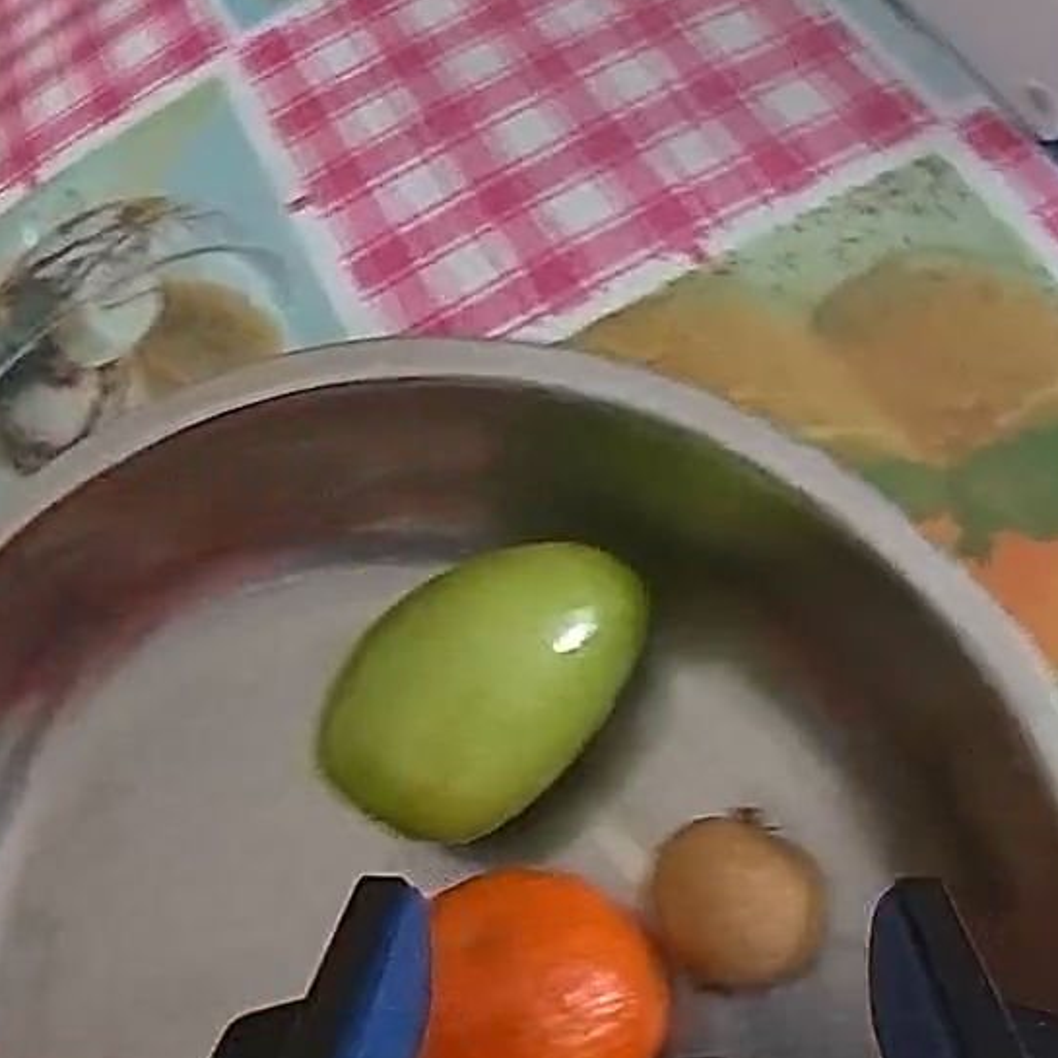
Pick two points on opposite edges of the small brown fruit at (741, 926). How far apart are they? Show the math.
Actual span ~ 2.7 cm
Opposite edges: (711, 815), (759, 991)
Apparent span = sqrt((759 - 711)**2 + (991 - 815)**2) = 182 px
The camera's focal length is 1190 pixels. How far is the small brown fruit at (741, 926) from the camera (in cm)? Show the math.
Distance from the camera = focal length * actual span / apparent span = 1190 * 2.7 / 182 = 17.7 cm
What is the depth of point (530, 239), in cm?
23.4
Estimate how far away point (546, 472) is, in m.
0.193
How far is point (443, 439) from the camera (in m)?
0.195
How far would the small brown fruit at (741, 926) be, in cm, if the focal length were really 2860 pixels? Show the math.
Distance from the camera = focal length * actual span / apparent span = 2860 * 2.7 / 182 = 42.4 cm
